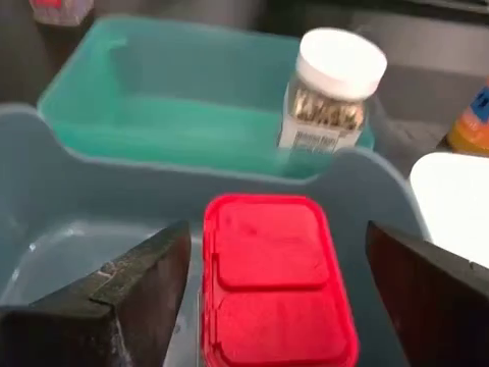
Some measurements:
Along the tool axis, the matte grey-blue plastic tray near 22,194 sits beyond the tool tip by 0.061 m.
